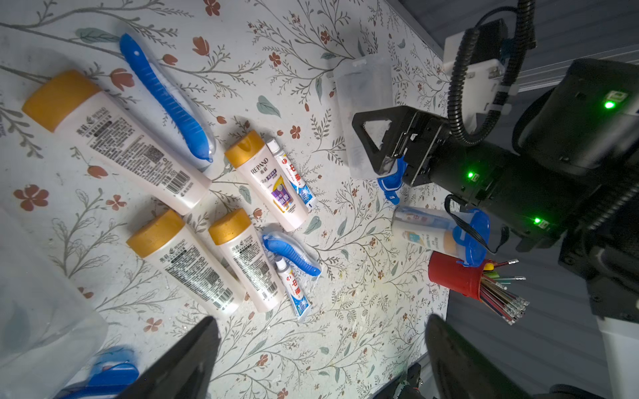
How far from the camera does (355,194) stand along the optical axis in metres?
0.380

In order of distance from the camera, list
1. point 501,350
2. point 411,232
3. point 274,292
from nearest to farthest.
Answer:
point 274,292 → point 411,232 → point 501,350

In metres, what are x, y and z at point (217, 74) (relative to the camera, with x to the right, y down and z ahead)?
(-0.103, -0.121, 0.229)

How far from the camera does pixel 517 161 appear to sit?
179 millimetres

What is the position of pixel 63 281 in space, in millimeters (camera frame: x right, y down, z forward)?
(-201, 61, 176)

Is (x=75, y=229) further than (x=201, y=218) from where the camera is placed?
No

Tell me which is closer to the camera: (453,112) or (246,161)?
(453,112)

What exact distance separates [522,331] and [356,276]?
0.557 meters

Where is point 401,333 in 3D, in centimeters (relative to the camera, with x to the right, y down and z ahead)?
(19.7, 29.6, 52.9)

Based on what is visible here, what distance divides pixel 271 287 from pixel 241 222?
8.3 centimetres

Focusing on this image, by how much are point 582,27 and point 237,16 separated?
64.1 centimetres

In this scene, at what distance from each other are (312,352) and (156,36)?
0.416 meters

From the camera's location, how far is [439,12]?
44.5cm

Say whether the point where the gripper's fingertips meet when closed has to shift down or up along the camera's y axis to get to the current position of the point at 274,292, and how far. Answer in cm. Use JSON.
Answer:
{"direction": "down", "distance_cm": 5.3}

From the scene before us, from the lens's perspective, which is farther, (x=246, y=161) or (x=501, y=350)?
(x=501, y=350)

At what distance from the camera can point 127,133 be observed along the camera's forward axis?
0.174 m

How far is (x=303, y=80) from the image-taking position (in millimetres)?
293

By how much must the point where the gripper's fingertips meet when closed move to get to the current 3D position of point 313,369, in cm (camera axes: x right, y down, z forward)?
(-0.8, 20.5, 26.4)

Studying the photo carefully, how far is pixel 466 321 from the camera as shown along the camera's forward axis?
27.65 inches

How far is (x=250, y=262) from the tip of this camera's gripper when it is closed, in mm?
168

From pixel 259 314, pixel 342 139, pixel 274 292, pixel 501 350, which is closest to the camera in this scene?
pixel 274 292

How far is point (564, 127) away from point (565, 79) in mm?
27

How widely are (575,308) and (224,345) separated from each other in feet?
2.541

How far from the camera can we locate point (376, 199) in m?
0.418

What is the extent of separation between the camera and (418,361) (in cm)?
60.3

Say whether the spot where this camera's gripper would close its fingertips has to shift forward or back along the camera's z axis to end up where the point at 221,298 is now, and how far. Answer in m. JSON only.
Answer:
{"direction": "forward", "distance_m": 0.134}

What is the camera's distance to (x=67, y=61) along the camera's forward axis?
16.7 cm
